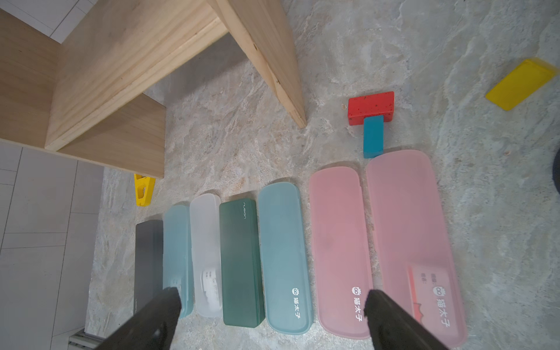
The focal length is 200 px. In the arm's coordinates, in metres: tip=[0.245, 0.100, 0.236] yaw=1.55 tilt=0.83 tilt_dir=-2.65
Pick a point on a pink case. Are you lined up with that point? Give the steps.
Pink case: at (339, 236)
Spot straight below the gripper: (345, 254)
Offset right in the image ≈ -0.006 m
Offset up in the image ≈ 0.024 m
Image right, in the arm's axes = (cos(yaw), sin(yaw)) = (cos(1.55), sin(1.55)) = (0.021, 1.000)
Image up, in the arm's axes = (-sin(yaw), cos(yaw)) = (-1.000, 0.021)
Move = offset right * image right + offset up * image up = -0.006 * (0.021, 1.000) + 0.024 * (-1.000, 0.021) = (-0.024, -0.005) m
New position = tip + move = (0.245, 0.100) + (-0.024, -0.005) = (0.221, 0.095) m
Distance to move = sqrt((-0.024)^2 + (-0.005)^2) = 0.025 m
Lined up (within 0.02 m)? 0.025 >= 0.02, so no
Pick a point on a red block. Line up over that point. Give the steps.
Red block: at (372, 105)
Spot straight below the gripper: (345, 254)
Offset right in the image ≈ 0.055 m
Offset up in the image ≈ 0.194 m
Image right, in the arm's axes = (cos(yaw), sin(yaw)) = (cos(1.55), sin(1.55)) = (0.021, 1.000)
Image up, in the arm's axes = (-sin(yaw), cos(yaw)) = (-1.000, 0.021)
Move = offset right * image right + offset up * image up = 0.055 * (0.021, 1.000) + 0.194 * (-1.000, 0.021) = (-0.193, 0.059) m
New position = tip + move = (0.245, 0.100) + (-0.193, 0.059) = (0.052, 0.159) m
Distance to move = sqrt((-0.193)^2 + 0.059^2) = 0.202 m
Lined up already (within 0.02 m)? 0.202 >= 0.02, so no
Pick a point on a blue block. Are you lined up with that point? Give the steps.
Blue block: at (372, 122)
Spot straight below the gripper: (345, 254)
Offset right in the image ≈ 0.053 m
Offset up in the image ≈ 0.172 m
Image right, in the arm's axes = (cos(yaw), sin(yaw)) = (cos(1.55), sin(1.55)) = (0.021, 1.000)
Image up, in the arm's axes = (-sin(yaw), cos(yaw)) = (-1.000, 0.021)
Move = offset right * image right + offset up * image up = 0.053 * (0.021, 1.000) + 0.172 * (-1.000, 0.021) = (-0.171, 0.057) m
New position = tip + move = (0.245, 0.100) + (-0.171, 0.057) = (0.074, 0.157) m
Distance to move = sqrt((-0.171)^2 + 0.057^2) = 0.180 m
Lined up (within 0.02 m)? 0.180 >= 0.02, so no
